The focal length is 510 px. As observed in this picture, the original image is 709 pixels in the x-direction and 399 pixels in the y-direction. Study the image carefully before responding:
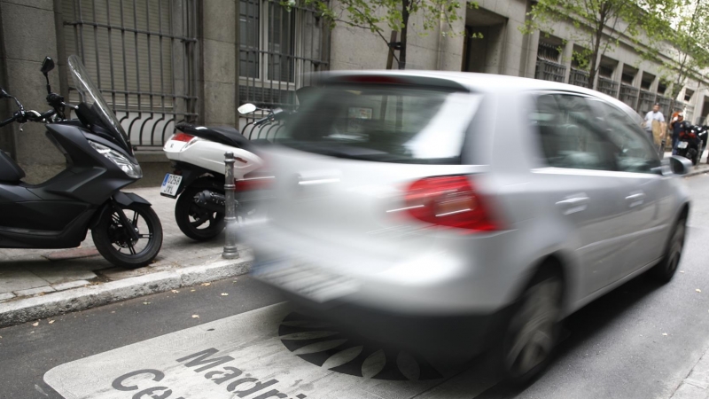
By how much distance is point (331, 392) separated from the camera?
2.83 meters

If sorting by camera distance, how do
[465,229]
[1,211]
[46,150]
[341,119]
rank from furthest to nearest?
1. [46,150]
2. [1,211]
3. [341,119]
4. [465,229]

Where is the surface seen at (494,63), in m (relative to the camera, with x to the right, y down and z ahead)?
(4.56, -4.42, 16.55)

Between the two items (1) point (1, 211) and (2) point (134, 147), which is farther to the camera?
(2) point (134, 147)

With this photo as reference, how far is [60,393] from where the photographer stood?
2.76m

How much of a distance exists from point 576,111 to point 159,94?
725cm

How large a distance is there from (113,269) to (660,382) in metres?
4.38

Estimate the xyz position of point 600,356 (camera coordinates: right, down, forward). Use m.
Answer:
(1.67, 1.07, 3.46)

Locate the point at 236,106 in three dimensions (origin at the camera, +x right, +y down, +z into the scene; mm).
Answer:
(-2229, -1745, 9594)

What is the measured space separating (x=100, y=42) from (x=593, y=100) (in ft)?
24.7

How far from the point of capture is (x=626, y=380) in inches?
124

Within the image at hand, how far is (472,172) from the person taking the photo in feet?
8.46

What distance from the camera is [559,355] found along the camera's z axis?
343 cm

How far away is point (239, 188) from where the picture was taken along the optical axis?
559cm

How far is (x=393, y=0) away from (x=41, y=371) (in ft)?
21.7

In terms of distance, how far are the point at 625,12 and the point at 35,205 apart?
1336 centimetres

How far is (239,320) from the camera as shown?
3.83 meters

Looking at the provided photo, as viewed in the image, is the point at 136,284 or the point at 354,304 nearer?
the point at 354,304

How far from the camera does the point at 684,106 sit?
31797 mm

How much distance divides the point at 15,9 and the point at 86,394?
21.3 ft

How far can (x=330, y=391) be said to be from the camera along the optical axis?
284cm

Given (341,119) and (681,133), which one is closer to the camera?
(341,119)

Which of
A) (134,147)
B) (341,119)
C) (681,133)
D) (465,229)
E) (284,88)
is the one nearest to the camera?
(465,229)
